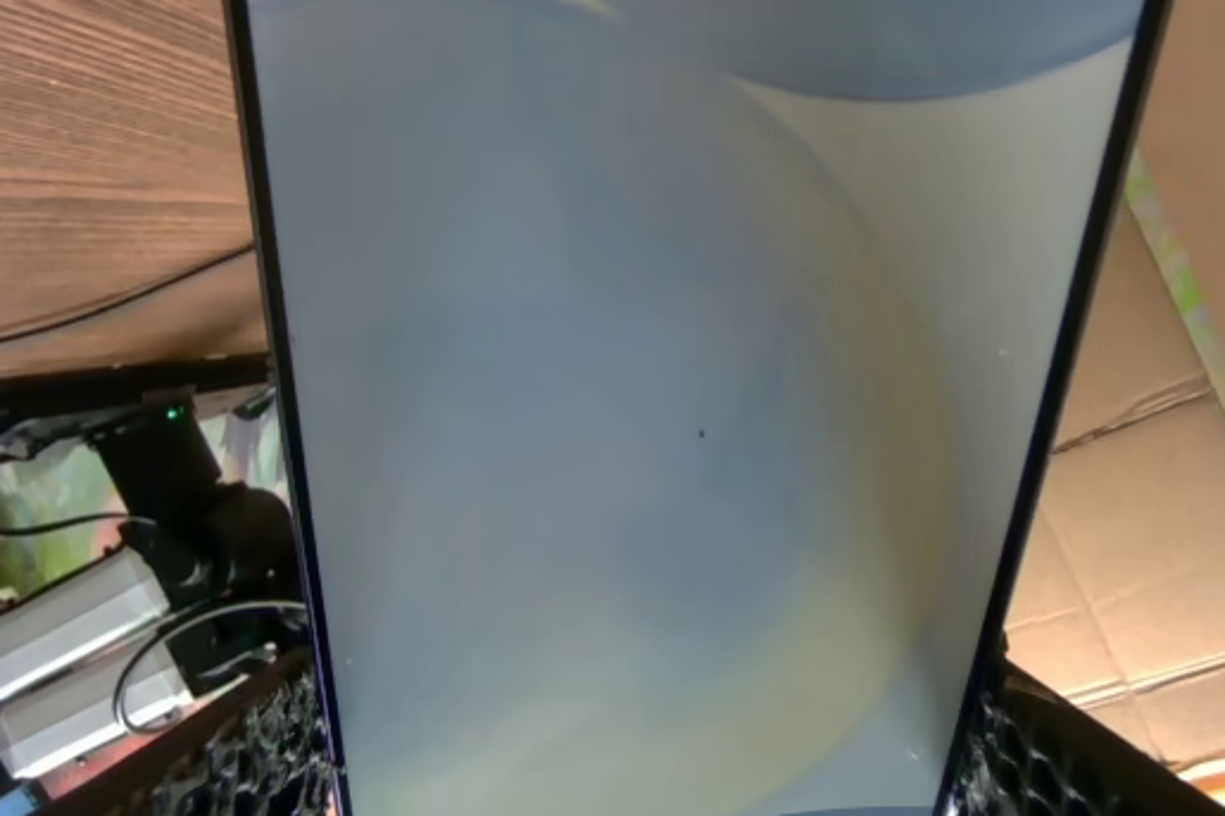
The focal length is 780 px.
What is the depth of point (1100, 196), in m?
0.07
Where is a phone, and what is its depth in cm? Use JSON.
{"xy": [681, 224], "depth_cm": 6.9}
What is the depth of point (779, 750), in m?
0.09
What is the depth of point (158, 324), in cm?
46.0
